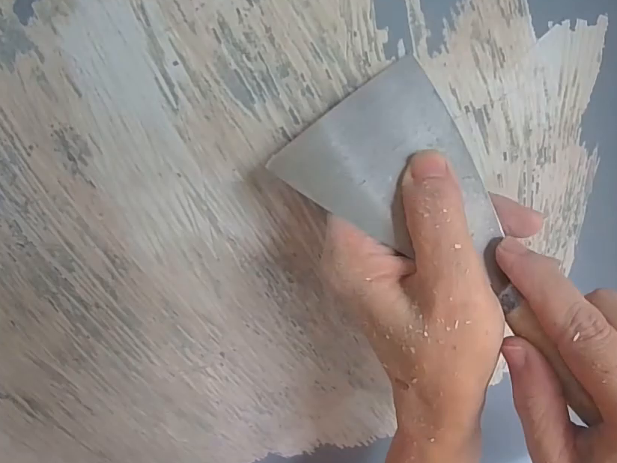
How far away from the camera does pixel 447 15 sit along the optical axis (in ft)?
0.558

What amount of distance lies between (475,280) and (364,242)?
0.042 metres

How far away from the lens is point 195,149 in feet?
0.627

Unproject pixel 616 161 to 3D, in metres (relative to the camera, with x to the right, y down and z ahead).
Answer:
(0.177, -0.046, 0.224)

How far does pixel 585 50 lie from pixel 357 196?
136 millimetres

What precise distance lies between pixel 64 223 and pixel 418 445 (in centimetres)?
19.3

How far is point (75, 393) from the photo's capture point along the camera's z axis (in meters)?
0.267

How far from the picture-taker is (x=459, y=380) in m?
0.152

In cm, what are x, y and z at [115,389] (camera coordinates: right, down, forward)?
(-13.1, 9.6, 27.1)

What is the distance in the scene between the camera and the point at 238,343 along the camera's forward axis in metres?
0.263

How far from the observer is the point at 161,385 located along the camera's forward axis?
10.81 inches

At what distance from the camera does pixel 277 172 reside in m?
0.176

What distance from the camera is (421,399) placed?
166 mm

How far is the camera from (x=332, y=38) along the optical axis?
0.563 ft

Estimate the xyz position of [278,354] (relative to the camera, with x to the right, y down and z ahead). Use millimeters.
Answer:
(-19, 73, 274)
